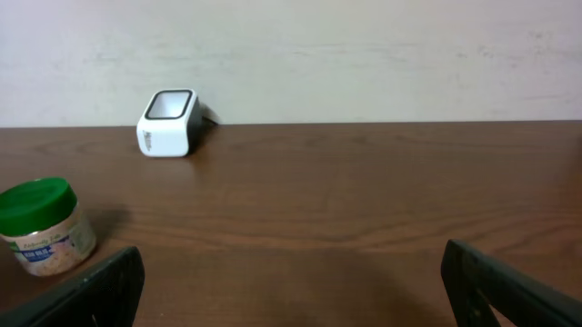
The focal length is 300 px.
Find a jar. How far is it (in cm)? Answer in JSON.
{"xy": [47, 232], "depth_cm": 27.7}
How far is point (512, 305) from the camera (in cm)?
6.7
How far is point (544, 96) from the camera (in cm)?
54.4
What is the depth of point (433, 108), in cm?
57.3
